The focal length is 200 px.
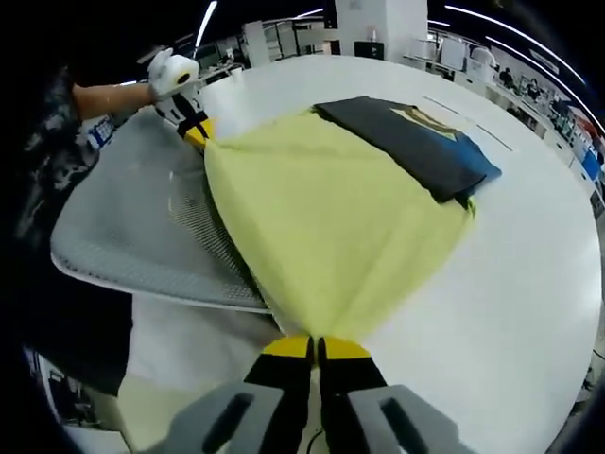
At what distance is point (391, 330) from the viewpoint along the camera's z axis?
0.422 ft

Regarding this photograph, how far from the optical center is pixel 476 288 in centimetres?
13.1

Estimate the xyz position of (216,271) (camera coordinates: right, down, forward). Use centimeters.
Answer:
(-9.1, 2.8, 17.3)

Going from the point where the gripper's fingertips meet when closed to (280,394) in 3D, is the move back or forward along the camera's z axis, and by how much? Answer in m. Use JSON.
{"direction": "back", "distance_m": 0.075}

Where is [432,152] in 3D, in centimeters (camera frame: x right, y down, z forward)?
(16.4, -12.3, 21.6)

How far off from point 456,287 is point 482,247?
6.2 centimetres

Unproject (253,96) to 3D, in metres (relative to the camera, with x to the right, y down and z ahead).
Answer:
(-0.176, -0.445, 0.466)

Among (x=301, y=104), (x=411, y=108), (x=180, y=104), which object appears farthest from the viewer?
(x=301, y=104)

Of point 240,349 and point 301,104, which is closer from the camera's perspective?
point 240,349

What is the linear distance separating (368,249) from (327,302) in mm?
55

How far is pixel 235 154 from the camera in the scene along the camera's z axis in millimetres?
240

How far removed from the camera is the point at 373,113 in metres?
0.291

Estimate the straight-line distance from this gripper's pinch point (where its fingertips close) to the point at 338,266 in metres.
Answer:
0.043

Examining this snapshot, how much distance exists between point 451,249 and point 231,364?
0.698 feet

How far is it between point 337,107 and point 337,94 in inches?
5.06

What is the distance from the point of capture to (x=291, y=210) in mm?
180

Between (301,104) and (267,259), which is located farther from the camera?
(301,104)

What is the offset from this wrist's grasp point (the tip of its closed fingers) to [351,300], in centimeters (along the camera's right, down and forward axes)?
(1.6, -1.6, 0.3)

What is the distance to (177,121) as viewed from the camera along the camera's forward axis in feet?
0.708

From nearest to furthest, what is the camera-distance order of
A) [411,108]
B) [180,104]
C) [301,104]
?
[180,104]
[411,108]
[301,104]

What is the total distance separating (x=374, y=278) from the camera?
139 millimetres

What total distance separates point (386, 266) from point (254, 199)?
0.432 ft

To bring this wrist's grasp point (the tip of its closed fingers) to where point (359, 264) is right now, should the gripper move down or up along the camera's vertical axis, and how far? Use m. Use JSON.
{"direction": "up", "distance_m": 0.039}

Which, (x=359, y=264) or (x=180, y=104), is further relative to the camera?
(x=180, y=104)

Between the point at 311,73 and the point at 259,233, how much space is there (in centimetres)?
77.7

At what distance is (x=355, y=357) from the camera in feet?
0.272

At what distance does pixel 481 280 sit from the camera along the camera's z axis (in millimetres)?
133
